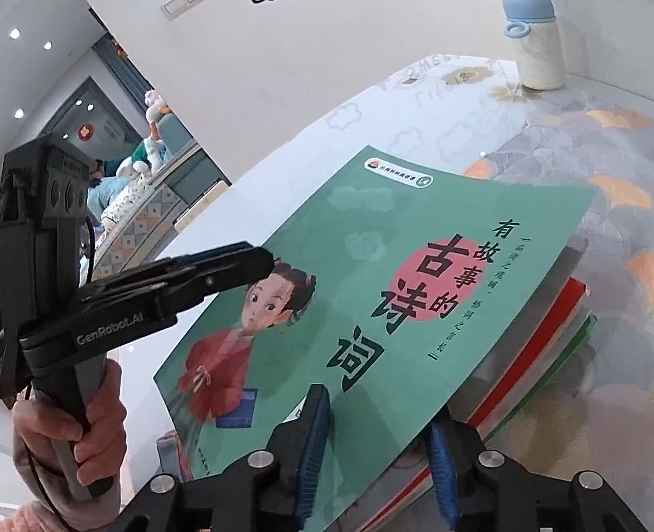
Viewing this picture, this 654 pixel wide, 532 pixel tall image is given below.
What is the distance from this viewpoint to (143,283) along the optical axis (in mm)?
150

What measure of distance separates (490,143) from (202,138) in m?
1.267

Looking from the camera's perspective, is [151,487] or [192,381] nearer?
[151,487]

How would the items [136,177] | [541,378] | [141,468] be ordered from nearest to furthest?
[541,378], [141,468], [136,177]

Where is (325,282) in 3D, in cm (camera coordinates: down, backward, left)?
(0.9, -17.6, 0.1)

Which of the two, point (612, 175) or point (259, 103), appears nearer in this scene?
point (612, 175)

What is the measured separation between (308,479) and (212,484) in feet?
0.081

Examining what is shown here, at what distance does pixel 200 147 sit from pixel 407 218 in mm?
1453

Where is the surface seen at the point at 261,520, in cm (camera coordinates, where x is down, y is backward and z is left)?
(5.5, -5.7, 1.7)

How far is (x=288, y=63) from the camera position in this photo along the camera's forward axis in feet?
3.983

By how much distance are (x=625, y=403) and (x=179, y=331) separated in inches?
15.91

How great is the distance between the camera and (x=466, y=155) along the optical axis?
0.305 meters

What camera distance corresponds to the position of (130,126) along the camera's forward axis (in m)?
3.571

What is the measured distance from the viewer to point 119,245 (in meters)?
1.385

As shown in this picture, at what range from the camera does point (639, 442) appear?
0.307ft

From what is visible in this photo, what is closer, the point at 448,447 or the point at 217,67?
the point at 448,447

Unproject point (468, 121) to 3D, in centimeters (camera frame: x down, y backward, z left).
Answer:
(-17.9, -34.9, -16.2)

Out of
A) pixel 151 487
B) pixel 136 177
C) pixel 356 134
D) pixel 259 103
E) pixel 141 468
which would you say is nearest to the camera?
pixel 151 487

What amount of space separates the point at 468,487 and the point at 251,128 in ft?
4.820

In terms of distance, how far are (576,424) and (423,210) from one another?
14.1cm

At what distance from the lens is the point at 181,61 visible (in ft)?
3.445

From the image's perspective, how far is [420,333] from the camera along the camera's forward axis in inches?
4.82

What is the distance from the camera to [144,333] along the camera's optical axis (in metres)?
0.129
